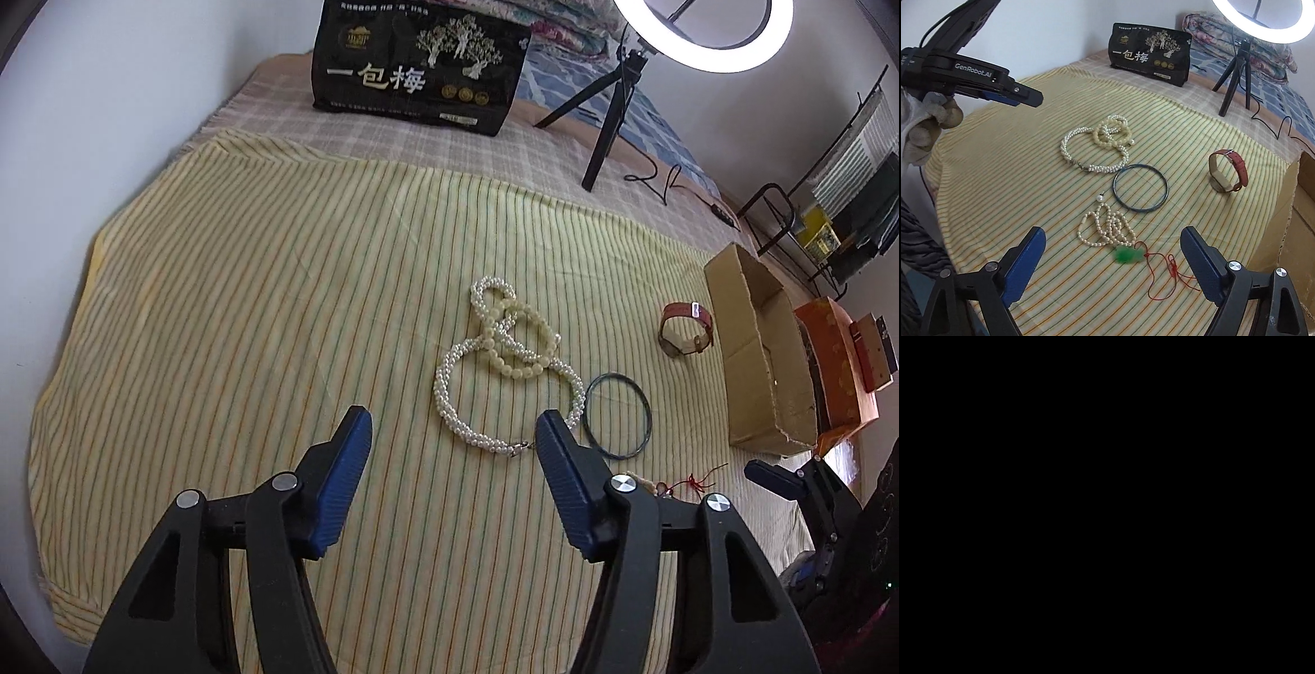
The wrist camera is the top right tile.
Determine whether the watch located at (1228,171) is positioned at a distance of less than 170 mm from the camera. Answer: No.
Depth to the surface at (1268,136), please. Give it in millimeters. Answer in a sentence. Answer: Relative to the camera, the surface at (1268,136) sits at a depth of 301 mm.
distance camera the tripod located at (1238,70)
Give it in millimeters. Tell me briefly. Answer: The tripod located at (1238,70) sits 294 mm from the camera.
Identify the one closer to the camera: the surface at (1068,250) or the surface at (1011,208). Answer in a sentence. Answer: Between the surface at (1068,250) and the surface at (1011,208), the lens is nearest to the surface at (1068,250).
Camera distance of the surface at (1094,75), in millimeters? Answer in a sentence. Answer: Measured from the camera, the surface at (1094,75) is 448 mm away.
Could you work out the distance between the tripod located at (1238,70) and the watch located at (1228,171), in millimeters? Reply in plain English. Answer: Straight-line distance, the tripod located at (1238,70) to the watch located at (1228,171): 260 mm.
